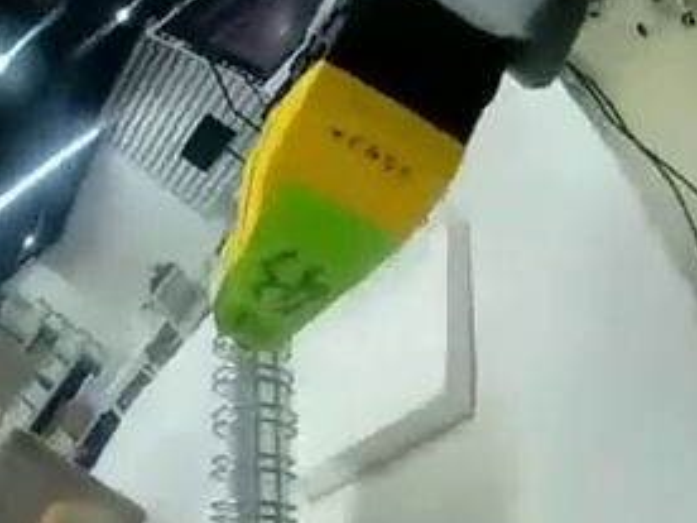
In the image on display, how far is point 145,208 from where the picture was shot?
521.8 cm

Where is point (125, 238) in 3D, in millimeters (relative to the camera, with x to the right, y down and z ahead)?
(-2365, -289, 5350)

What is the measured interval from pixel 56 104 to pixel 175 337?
231.2 centimetres

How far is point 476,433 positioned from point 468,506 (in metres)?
0.027

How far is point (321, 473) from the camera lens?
7.83 inches

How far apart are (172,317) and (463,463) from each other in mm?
3864

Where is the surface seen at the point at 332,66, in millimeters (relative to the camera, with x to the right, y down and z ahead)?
(-1, -25, 67)

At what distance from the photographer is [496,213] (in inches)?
10.20

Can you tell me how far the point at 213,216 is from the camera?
5235mm

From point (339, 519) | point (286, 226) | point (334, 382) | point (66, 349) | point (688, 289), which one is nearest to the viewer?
point (286, 226)

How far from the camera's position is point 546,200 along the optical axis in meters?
0.224

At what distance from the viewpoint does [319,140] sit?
0.065 metres

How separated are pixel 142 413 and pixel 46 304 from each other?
16.622 ft

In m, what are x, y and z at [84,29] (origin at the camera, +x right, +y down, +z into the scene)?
(-2.011, -1.982, 3.660)

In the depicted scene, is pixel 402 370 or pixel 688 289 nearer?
pixel 688 289

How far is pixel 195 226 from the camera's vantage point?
526.0cm

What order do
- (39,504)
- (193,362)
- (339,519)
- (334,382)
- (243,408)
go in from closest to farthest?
(243,408)
(339,519)
(334,382)
(39,504)
(193,362)

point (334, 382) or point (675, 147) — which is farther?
point (675, 147)

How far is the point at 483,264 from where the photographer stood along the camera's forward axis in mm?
237

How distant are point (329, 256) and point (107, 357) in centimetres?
577.6

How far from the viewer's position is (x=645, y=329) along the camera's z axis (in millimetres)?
130

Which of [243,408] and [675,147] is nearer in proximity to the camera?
[243,408]

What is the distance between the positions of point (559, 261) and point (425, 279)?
0.068 meters
